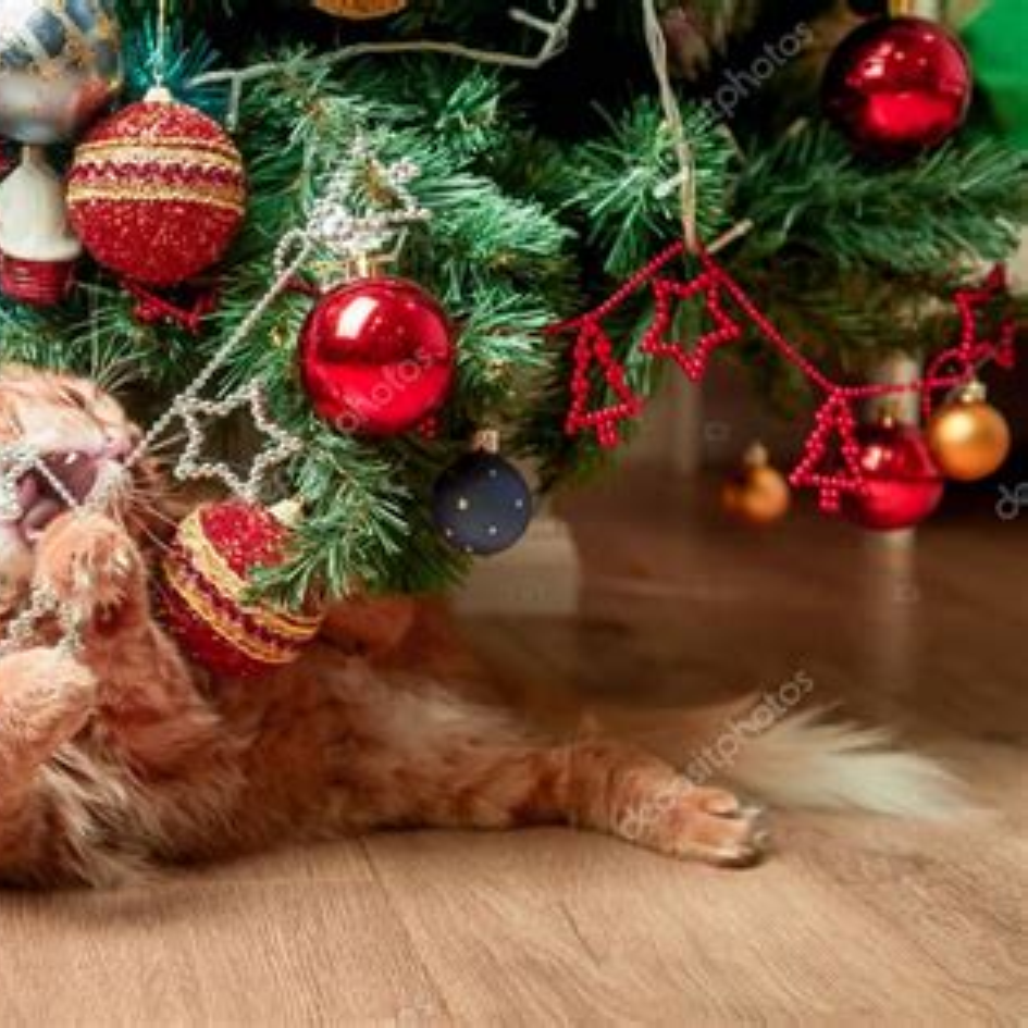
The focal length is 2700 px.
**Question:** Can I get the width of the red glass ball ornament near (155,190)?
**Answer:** Best guess: 0.079 metres.

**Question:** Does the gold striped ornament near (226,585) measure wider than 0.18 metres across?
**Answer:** no

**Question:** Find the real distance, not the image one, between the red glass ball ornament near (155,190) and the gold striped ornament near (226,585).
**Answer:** About 0.170 metres.

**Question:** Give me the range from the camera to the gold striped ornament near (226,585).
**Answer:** About 1.151 metres.

